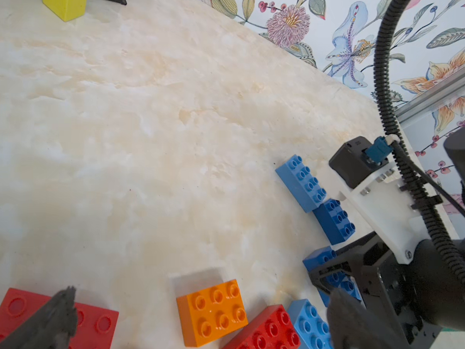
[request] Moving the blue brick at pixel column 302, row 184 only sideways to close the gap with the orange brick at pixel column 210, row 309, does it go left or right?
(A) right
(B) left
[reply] (B)
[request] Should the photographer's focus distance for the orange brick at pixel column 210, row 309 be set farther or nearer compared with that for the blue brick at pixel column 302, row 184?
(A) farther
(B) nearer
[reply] (B)
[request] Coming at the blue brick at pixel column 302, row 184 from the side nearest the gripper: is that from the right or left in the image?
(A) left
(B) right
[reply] (A)
